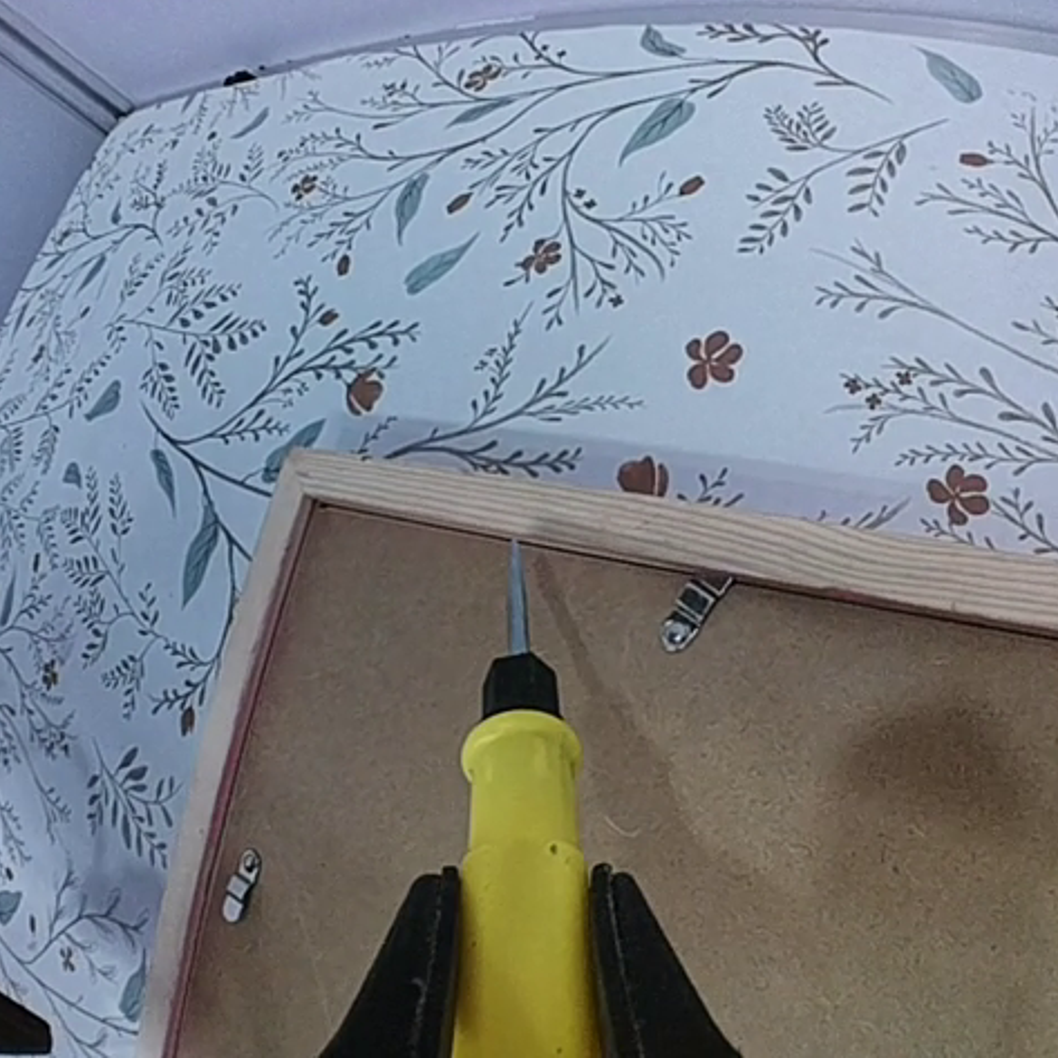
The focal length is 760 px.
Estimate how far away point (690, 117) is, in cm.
22.4
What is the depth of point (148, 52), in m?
0.419
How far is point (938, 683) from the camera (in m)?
0.138
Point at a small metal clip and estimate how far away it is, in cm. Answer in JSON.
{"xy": [703, 593], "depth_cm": 16.7}
